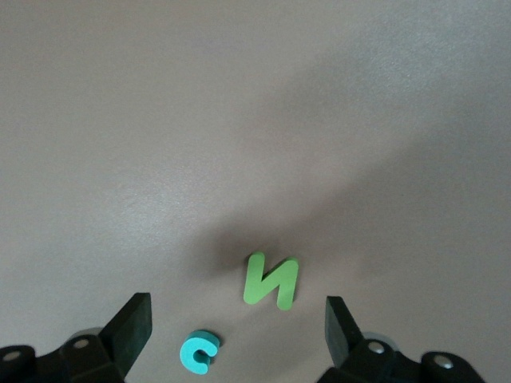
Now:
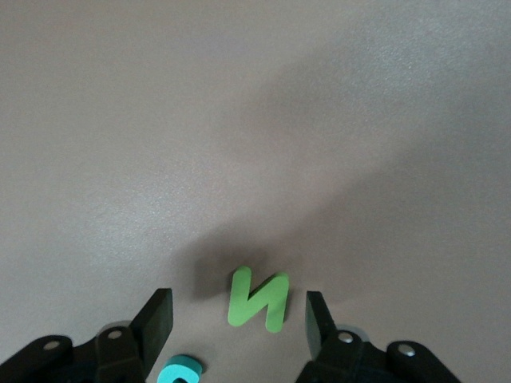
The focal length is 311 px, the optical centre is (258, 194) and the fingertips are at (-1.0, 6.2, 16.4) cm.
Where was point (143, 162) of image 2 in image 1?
[169, 158]
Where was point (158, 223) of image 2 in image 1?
[182, 212]
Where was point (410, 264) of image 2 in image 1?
[407, 251]
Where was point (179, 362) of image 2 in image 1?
[199, 336]
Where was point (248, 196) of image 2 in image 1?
[263, 189]
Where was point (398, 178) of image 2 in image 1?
[397, 174]
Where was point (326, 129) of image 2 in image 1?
[333, 130]
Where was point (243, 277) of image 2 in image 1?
[258, 261]
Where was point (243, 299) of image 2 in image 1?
[257, 280]
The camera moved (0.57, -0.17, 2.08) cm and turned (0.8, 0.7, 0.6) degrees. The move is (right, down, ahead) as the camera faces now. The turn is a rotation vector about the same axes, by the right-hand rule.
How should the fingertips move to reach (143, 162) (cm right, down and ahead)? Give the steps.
Same point in image 1: (169, 158)
Lens distortion: small
Without the rotation = (169, 158) rotated by (-0.8, -0.7, -0.6) degrees = (165, 163)
Disparity in x = 165 − 143 = 22 px
Pixels from centre = 165 − 258 = -93 px
Depth = (focal length × move right − pixels from centre × move ahead) / disparity = (311 × 0.57 − (-93) × 2.08) / 22 = (177.27 − (-193.44)) / 22 = 370.71 / 22 = 16.9 cm
Right of the camera = (x − centre x) × depth / focal length = (143 − 258) × 16.9 / 311 = -6.2 cm
Down from the camera = (y − centre y) × depth / focal length = (162 − 194) × 16.9 / 311 = -1.7 cm
From the fingertips = (right, down, depth) − fingertips = (-6.2, -1.7, 16.9) − (-1.0, 6.2, 16.4) = (-5.2, -7.9, 0.5) cm
Between the fingers? no
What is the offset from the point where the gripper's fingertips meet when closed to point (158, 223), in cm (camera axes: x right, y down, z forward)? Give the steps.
Same point in image 1: (182, 212)
Lens distortion: small
Without the rotation = (182, 212) rotated by (-0.8, -0.7, -0.6) degrees = (178, 217)
Disparity in x = 178 − 158 = 20 px
Pixels from centre = 178 − 258 = -80 px
Depth = (focal length × move right − pixels from centre × move ahead) / disparity = (311 × 0.57 − (-80) × 2.08) / 20 = (177.27 − (-166.4)) / 20 = 343.67 / 20 = 17.2 cm
Right of the camera = (x − centre x) × depth / focal length = (158 − 258) × 17.2 / 311 = -5.5 cm
Down from the camera = (y − centre y) × depth / focal length = (223 − 194) × 17.2 / 311 = 1.6 cm
From the fingertips = (right, down, depth) − fingertips = (-5.5, 1.6, 17.2) − (-1.0, 6.2, 16.4) = (-4.5, -4.6, 0.8) cm
Between the fingers? no
